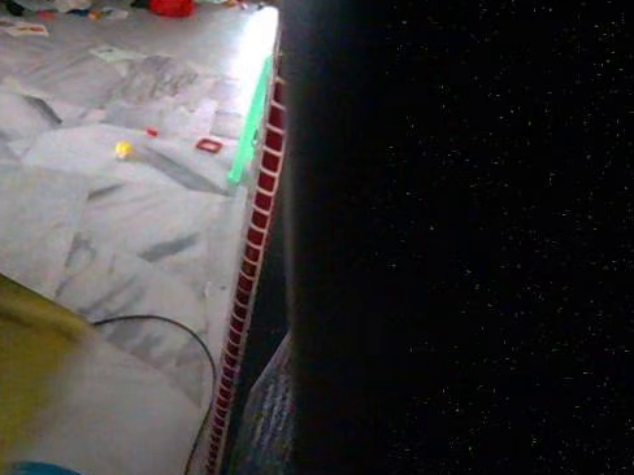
The distance from the camera to the point at 156,279 comes out to 113.7 cm.
Of the point at 159,240 and the point at 386,75, the one nearer the lens is the point at 386,75.
Going straight from the point at 156,279 to the point at 139,282 covers 3.4 cm.
The point at 259,445 is at a depth of 7.5 cm.
Straight-line distance, the point at 259,445 to the point at 159,240: 121.6 cm.
From the camera's viewpoint, the closer of the point at 139,282 and the point at 192,470 is the point at 192,470.
distance from the point at 386,75 to the point at 192,470 is roughly 89.5 cm
